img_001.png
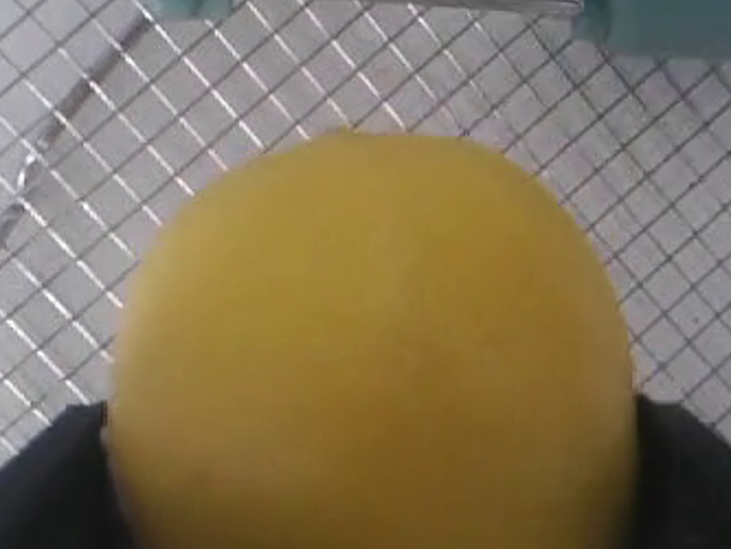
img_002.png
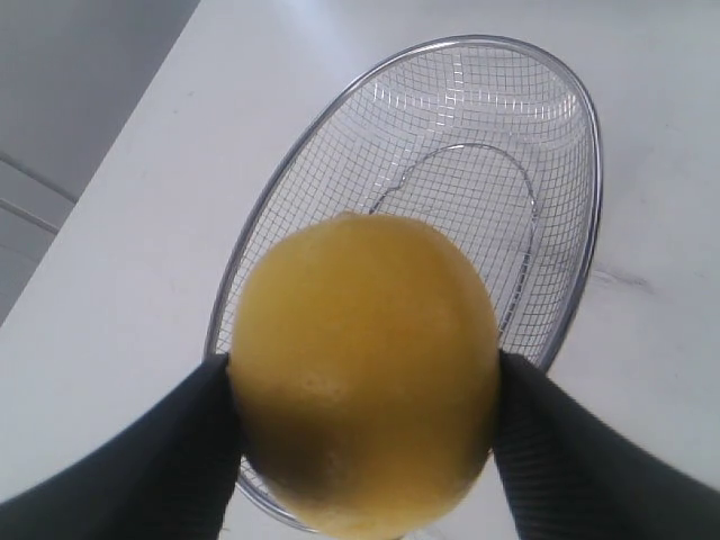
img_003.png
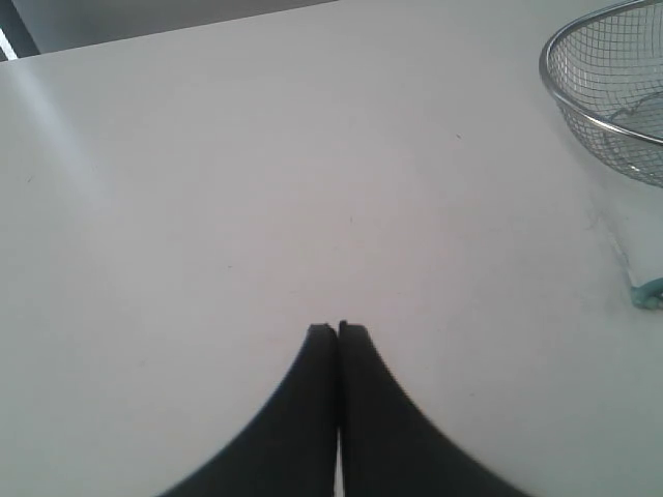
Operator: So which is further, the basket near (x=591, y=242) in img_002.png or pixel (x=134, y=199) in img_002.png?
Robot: pixel (x=134, y=199) in img_002.png
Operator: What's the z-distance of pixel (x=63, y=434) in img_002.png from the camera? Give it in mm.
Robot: 462 mm
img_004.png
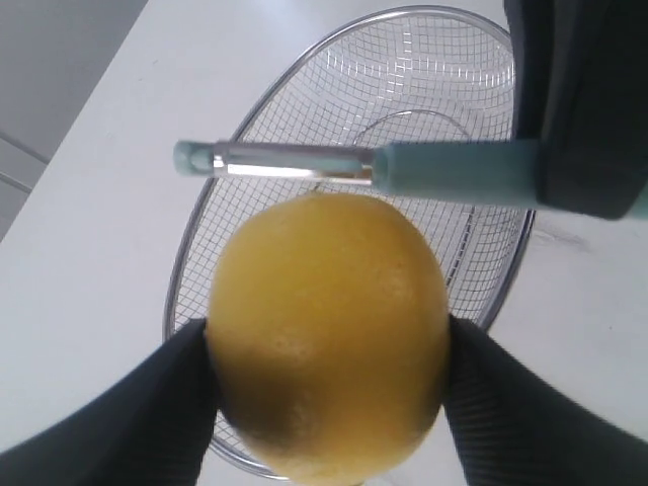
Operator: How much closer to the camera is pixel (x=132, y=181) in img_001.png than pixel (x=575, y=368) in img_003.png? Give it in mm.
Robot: 71 mm
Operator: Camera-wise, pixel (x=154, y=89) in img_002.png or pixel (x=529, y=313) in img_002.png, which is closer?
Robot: pixel (x=529, y=313) in img_002.png
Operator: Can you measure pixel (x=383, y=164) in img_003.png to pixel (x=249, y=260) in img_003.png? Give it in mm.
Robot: 131 mm
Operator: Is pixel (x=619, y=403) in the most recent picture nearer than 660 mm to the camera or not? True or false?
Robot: true
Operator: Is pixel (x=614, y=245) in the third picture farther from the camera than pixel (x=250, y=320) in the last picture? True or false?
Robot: true
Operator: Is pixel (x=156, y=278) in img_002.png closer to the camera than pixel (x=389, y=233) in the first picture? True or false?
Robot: false
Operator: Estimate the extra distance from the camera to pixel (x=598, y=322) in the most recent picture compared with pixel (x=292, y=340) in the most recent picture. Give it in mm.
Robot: 185 mm
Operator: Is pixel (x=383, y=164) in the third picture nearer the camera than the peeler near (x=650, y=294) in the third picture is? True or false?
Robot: false
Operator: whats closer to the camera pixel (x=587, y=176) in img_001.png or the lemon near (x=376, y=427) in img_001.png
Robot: the lemon near (x=376, y=427) in img_001.png
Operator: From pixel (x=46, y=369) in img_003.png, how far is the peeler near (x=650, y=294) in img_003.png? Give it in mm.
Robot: 327 mm
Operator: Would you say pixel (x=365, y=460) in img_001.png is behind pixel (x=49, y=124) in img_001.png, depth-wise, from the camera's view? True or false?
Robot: false
